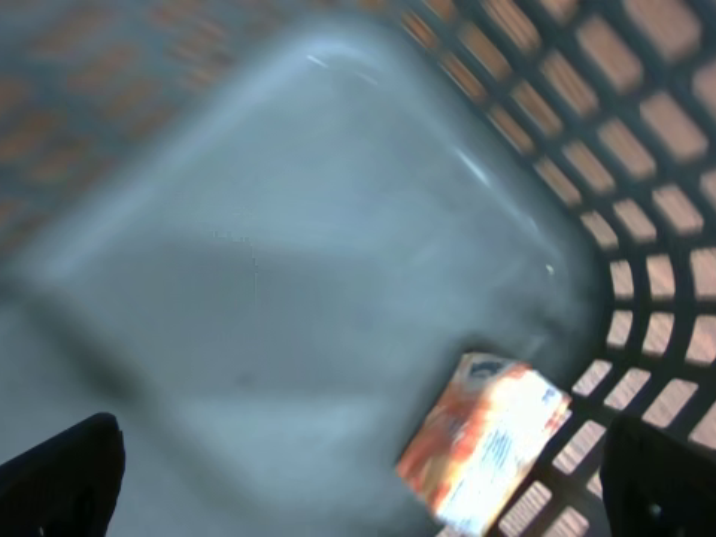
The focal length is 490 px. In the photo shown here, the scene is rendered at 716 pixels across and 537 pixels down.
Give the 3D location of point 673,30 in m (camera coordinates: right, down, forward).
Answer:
(0.100, -0.075, 0.152)

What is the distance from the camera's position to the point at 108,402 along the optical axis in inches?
9.33

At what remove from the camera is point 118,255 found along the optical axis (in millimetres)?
240

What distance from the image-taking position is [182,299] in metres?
0.243

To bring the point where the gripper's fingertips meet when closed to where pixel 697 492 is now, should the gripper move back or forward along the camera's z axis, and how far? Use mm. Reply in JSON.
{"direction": "back", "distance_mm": 28}

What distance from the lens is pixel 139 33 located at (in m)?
0.169

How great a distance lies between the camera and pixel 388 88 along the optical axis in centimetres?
26.2

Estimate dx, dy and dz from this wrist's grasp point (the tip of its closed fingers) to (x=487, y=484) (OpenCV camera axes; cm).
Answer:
(5.7, 5.9, 11.3)

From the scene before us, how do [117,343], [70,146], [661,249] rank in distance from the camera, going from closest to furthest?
1. [70,146]
2. [661,249]
3. [117,343]

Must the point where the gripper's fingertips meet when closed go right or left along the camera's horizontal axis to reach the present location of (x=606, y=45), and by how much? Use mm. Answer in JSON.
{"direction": "right", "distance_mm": 90}

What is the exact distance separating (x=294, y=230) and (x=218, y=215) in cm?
3.9

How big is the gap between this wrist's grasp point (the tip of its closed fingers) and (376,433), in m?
0.166

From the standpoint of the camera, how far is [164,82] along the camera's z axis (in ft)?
0.663

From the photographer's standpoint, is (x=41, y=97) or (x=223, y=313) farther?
(x=223, y=313)

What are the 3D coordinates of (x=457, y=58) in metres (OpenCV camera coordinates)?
(0.048, -0.101, 0.234)

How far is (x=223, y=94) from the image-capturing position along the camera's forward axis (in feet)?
0.786

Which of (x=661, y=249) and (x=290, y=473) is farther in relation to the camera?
(x=290, y=473)

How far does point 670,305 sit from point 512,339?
3.05 inches

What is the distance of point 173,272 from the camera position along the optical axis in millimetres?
243

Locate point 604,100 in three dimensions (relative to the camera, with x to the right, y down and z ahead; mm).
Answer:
(97, -66, 190)

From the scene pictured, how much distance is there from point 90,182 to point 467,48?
18.4cm

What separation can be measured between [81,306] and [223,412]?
87 millimetres

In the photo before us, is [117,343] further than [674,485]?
Yes

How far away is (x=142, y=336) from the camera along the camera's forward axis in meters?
0.240

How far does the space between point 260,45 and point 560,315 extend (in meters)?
0.209

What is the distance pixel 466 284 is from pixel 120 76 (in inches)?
7.38

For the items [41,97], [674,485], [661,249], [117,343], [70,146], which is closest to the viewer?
[674,485]
